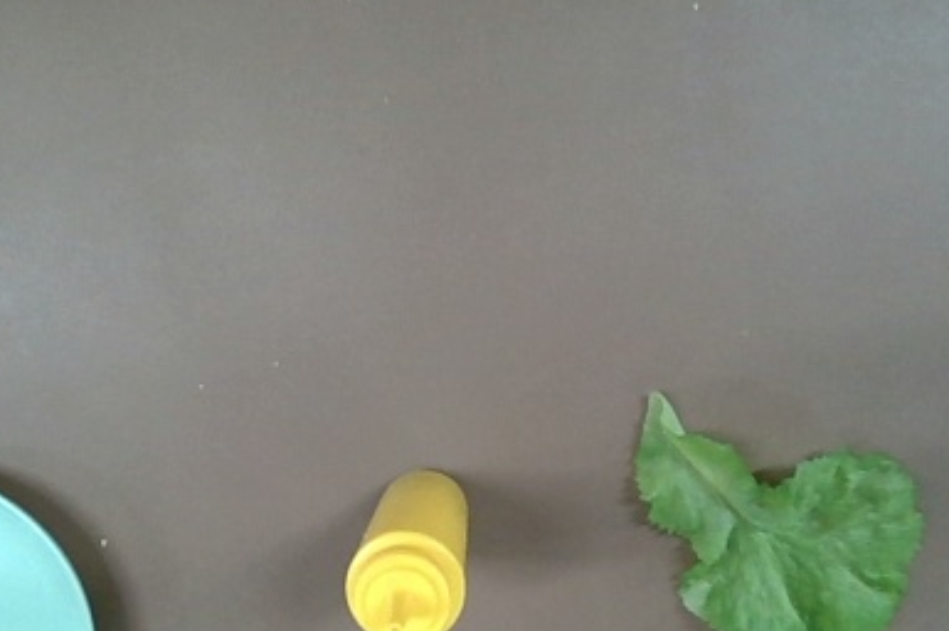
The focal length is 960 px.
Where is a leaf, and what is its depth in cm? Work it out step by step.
Position in the image: (804, 558)
Opposite edges: (648, 508), (908, 577)
Size in the image = sqrt((908 - 648)**2 + (577 - 508)**2) = 269 px
Actual size ~ 14.2 cm
Distance from the camera = focal length * actual size / size in the image = 960 * 14.2 / 269 = 50.7 cm
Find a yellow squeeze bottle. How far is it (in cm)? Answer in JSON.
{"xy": [405, 575], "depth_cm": 36.7}
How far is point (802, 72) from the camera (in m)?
0.468
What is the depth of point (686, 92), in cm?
47.4
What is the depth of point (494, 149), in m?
0.486
